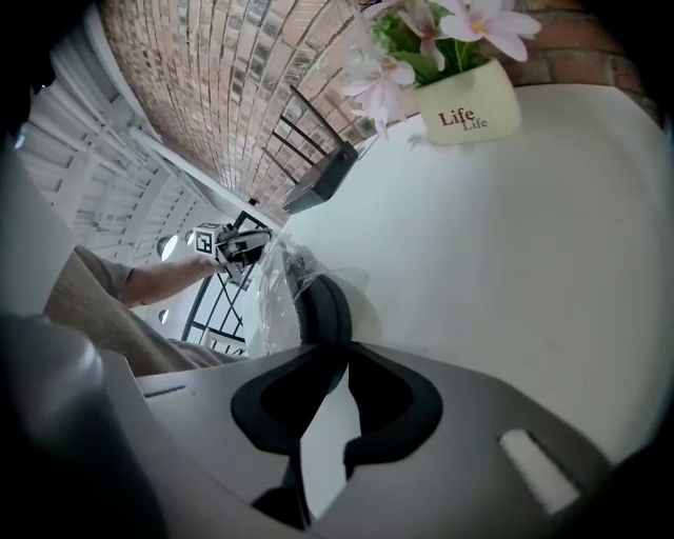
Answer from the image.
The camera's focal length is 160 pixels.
Question: what is distance of the surface at 364,233 to the camera
[m]
Answer: approximately 0.192 m

Question: Which of the two, the surface at 341,311 or the surface at 324,264, is further from the camera?
Answer: the surface at 324,264

Question: Could you estimate how far the surface at 320,204 is from the camera in m?
Answer: approximately 0.359 m

Question: Please give distance of the surface at 400,291 from the surface at 341,311. [m]
Answer: approximately 0.055 m

Question: Between the surface at 324,264 and the surface at 364,233, what's the distance in m?
Answer: approximately 0.071 m

